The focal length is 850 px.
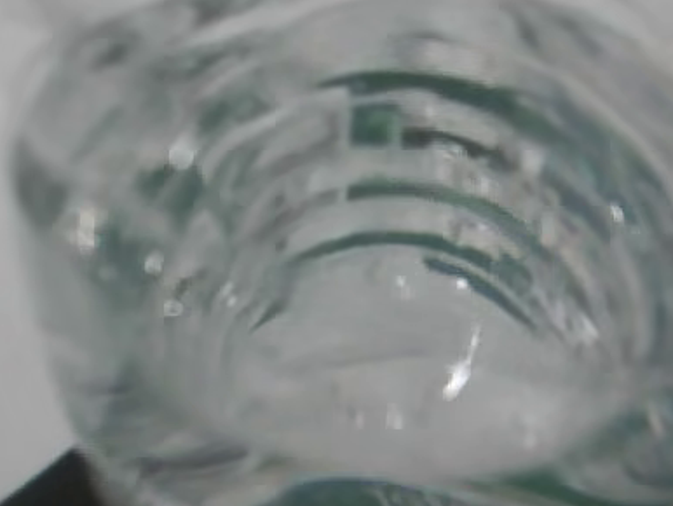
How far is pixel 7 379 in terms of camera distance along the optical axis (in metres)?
0.251

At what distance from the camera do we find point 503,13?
1.002 feet

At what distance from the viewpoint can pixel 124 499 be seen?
8.6cm

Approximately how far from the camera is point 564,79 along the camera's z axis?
0.996 feet

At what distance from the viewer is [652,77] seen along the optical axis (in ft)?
0.986

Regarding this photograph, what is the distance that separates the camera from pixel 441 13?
0.309m

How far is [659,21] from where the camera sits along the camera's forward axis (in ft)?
0.957
